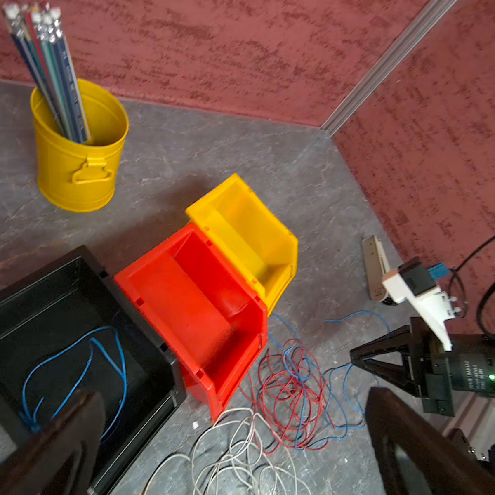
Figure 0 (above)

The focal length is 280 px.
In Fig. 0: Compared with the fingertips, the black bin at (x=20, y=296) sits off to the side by 182 mm left.
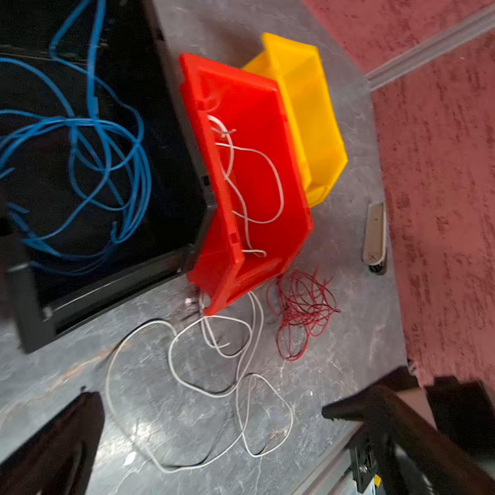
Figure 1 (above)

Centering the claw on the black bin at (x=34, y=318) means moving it 95 mm left and 0 mm up.
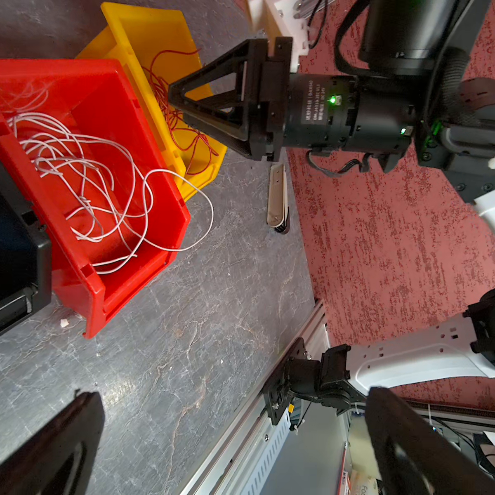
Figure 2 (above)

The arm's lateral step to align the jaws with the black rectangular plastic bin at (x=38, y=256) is 120 mm left.
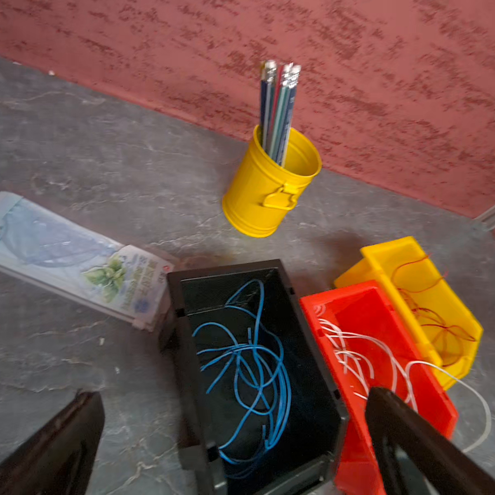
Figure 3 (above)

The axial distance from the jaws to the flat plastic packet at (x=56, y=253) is 186 mm.
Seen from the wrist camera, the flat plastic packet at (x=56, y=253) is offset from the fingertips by 180 mm left.
